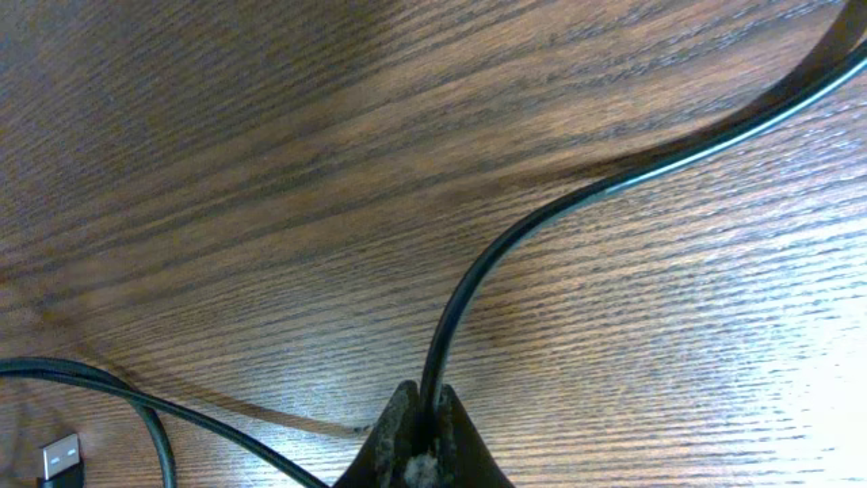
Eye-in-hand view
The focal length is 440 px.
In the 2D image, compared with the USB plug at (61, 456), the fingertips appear higher.
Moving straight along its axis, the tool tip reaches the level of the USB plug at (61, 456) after 5.3 centimeters.
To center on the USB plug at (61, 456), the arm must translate left.
